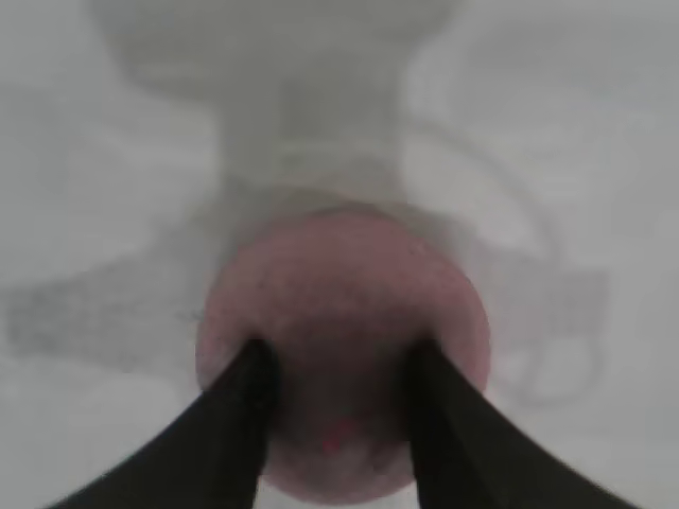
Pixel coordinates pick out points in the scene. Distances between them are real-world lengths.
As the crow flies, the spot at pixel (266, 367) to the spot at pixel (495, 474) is 5 centimetres.
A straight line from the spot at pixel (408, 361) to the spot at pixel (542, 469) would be 5 centimetres long.
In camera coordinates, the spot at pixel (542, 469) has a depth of 8 centimetres.
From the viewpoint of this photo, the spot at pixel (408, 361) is 12 centimetres away.
